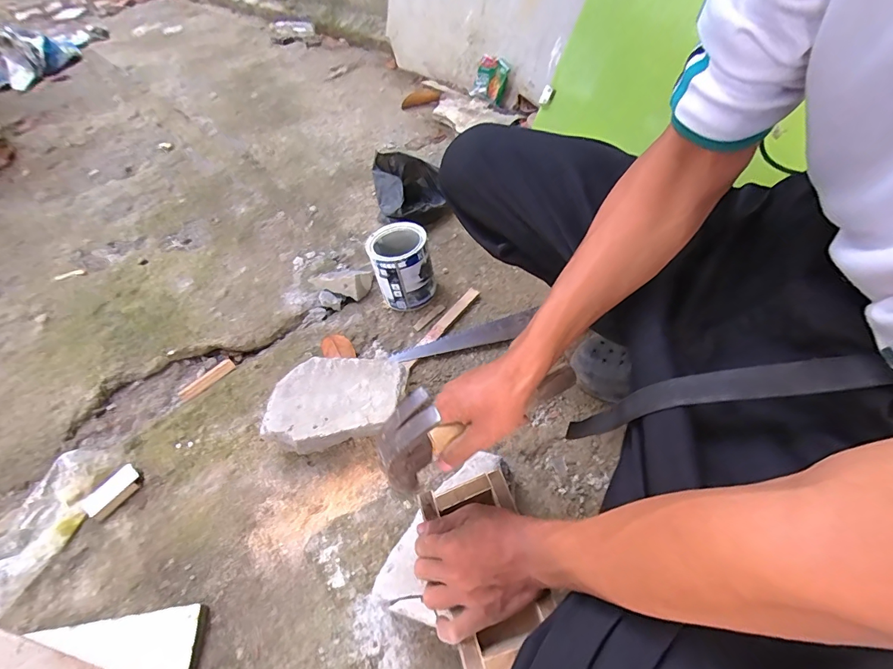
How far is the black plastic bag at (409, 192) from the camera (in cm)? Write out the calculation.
Opposite edges: (400, 151), (400, 221)
Actual size ≈ 16.8 cm
Apparent size = 221 - 151 = 70 px
Focal length ≈ 410 px
Distance = focal length · actual size / apparent size = 410 · 16.8 / 70 = 98.4 cm
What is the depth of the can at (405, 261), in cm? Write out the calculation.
Opposite edges: (389, 224), (417, 308)
Actual size ≈ 17.4 cm
Apparent size = √((417 - 389)² + (308 - 224)²) = 89 px
Distance = focal length · actual size / apparent size = 410 · 17.4 / 89 = 80.2 cm
